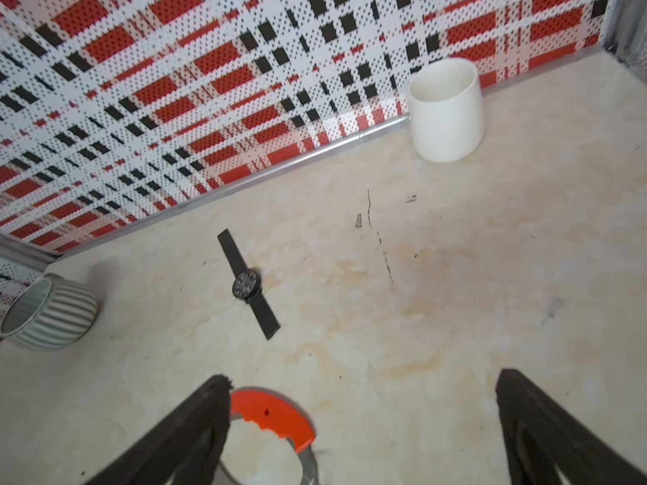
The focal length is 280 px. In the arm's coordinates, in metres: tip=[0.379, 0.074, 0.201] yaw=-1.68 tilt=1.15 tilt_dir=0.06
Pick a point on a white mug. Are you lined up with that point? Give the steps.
White mug: at (430, 89)
Where the gripper would land if lowered straight down: (442, 441)
Offset right in the image ≈ 0.055 m (measured parallel to the ground, though from here the point appears left of the landing spot)
Offset up in the image ≈ 0.346 m
Image right, in the arm's axes = (cos(yaw), sin(yaw)) = (cos(-1.68), sin(-1.68)) = (-0.109, -0.994)
Image up, in the arm's axes = (-sin(yaw), cos(yaw)) = (0.994, -0.109)
Move = offset right * image right + offset up * image up = 0.055 * (-0.109, -0.994) + 0.346 * (0.994, -0.109) = (0.338, -0.092) m
Goal = tip + move = (0.379, 0.074) + (0.338, -0.092) = (0.717, -0.018) m
Distance to move = sqrt(0.338^2 + (-0.092)^2) = 0.350 m
Lined up (within 0.02 m)? 0.350 >= 0.02, so no
